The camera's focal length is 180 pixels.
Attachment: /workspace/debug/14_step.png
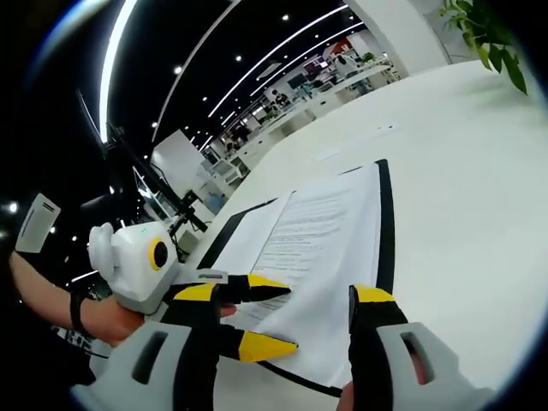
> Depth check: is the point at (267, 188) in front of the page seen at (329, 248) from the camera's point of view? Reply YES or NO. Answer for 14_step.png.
NO
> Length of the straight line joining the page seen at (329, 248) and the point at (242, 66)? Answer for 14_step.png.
Close to 5411 mm.
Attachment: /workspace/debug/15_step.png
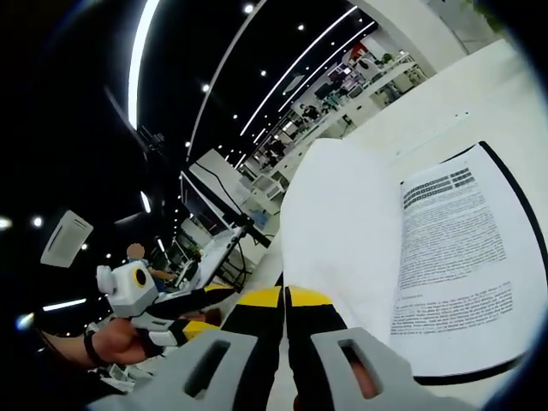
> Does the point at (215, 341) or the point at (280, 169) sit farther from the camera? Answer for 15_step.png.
The point at (280, 169) is the farther one.
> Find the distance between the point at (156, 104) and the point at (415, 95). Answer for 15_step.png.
Roughly 3436 mm.
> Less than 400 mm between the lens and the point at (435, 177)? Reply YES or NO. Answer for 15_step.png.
YES
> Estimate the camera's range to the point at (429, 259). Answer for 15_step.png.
I'd estimate 146 mm.
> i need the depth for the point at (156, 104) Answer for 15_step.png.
It's about 2167 mm away.
